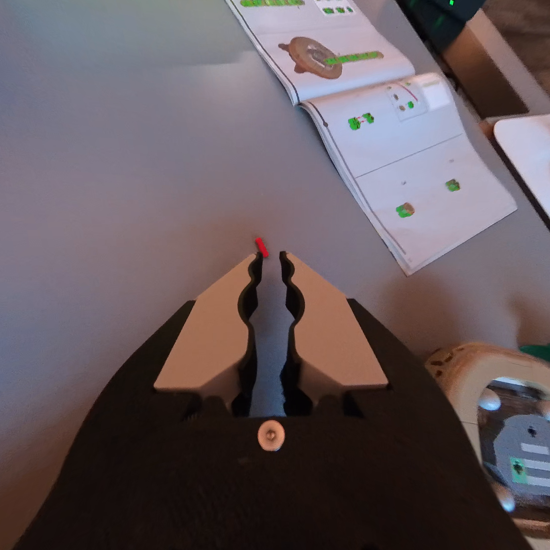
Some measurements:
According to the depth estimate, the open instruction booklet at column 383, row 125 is 0.23 meters from the camera.
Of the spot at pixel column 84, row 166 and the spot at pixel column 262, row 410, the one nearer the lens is the spot at pixel column 262, row 410.
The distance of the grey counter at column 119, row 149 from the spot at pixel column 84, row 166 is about 0.03 meters.
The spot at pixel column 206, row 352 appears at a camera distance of 0.07 meters.
